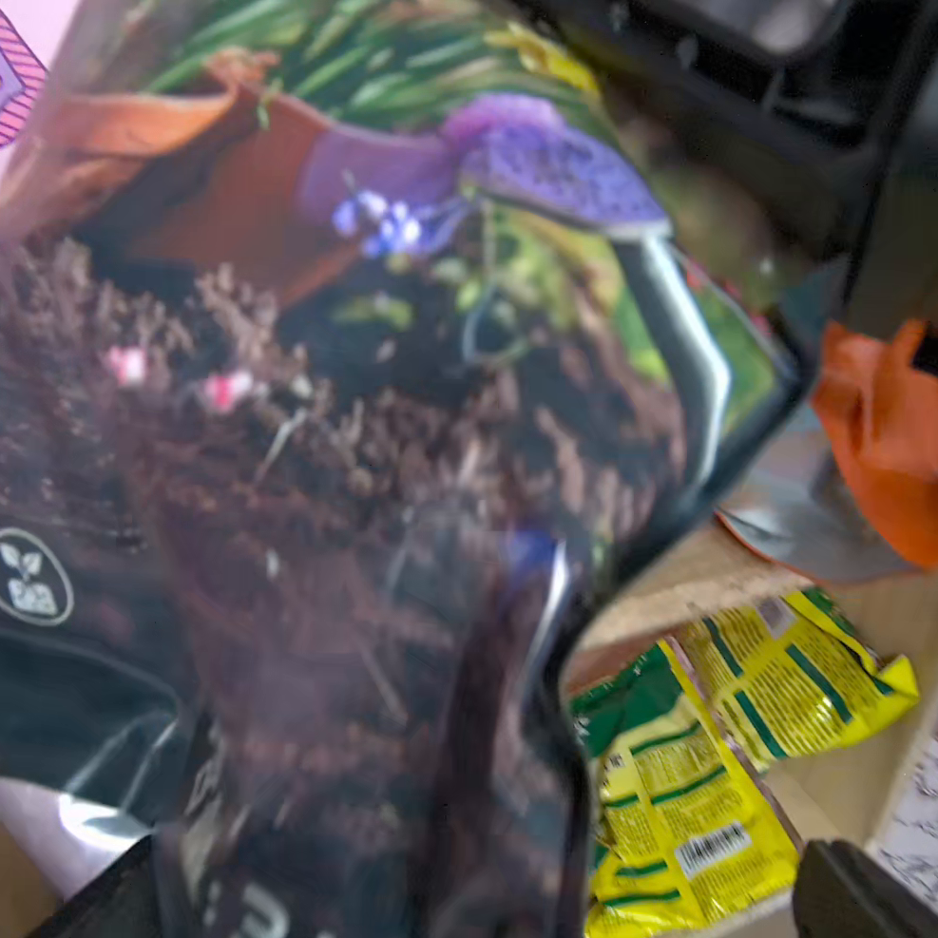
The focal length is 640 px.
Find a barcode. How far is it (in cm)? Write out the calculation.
Pixel: (708, 849)
Opposite edges: (679, 864), (744, 828)
Size in pixels = sqrt((744 - 679)^2 + (864 - 828)^2) = 74 px
Real size: about 3.8 cm
Distance from the camera = focal length * real size / size in pixels = 640 * 3.8 / 74 = 32.9 cm
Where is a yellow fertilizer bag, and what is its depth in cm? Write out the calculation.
Pixel: (796, 686)
Opposite edges: (708, 706), (868, 649)
Size in pixels = sqrt((868 - 708)^2 + (706 - 649)^2) = 170 px
Real size: about 9.1 cm
Distance from the camera = focal length * real size / size in pixels = 640 * 9.1 / 170 = 34.3 cm
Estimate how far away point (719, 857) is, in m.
0.323
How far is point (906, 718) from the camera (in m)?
0.311
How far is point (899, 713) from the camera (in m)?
0.312
